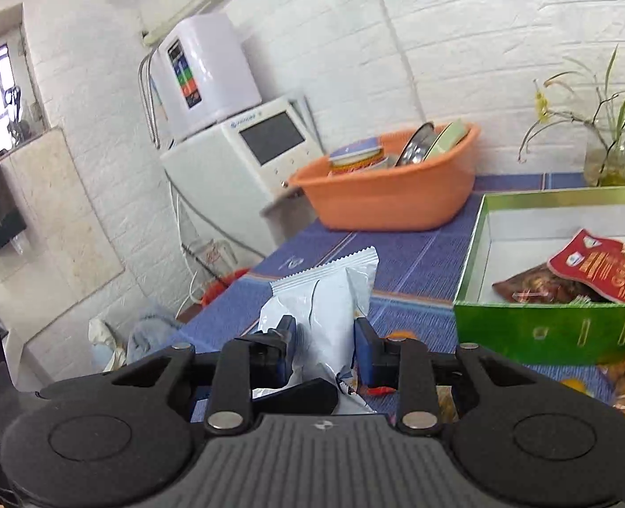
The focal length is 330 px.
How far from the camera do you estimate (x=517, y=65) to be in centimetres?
43.4

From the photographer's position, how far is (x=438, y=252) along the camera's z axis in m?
0.433

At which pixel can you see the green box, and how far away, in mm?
[560, 327], 190 mm

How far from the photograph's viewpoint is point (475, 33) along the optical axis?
1.469 ft

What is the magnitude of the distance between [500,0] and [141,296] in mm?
1236

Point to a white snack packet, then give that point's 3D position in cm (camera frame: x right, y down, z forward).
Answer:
[325,305], at (0.5, 2.2, 14.2)

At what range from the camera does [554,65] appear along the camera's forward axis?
1.266 ft

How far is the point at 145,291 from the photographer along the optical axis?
1.014 meters

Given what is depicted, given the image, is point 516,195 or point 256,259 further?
point 256,259

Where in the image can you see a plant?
(614, 160)

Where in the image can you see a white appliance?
[254,154]

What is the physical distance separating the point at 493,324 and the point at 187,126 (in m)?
0.831

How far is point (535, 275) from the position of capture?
11.67 inches

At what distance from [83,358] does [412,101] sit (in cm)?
117.1

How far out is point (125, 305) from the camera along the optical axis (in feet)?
3.129

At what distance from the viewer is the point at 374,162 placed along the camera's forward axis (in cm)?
57.8

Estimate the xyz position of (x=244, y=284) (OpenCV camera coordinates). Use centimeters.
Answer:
(-11.7, 5.3, 56.5)

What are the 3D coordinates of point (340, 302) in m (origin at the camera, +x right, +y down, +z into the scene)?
(0.012, 0.021, 0.140)

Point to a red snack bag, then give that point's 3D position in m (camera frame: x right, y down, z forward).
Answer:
(600, 267), at (0.286, 0.017, 0.236)

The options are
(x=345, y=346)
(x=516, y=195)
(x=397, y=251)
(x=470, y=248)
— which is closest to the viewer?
(x=345, y=346)

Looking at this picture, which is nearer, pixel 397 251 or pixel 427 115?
pixel 397 251

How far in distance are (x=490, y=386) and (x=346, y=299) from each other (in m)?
0.083

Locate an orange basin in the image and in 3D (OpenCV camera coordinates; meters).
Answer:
(387,196), at (0.110, -0.084, 0.474)
